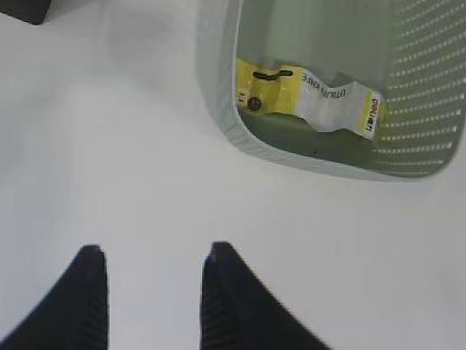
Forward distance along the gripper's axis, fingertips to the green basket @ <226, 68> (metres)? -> 0.238
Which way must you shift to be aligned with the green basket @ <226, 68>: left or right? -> right
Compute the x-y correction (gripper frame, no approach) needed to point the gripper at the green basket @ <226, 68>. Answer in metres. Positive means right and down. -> (0.053, 0.026)
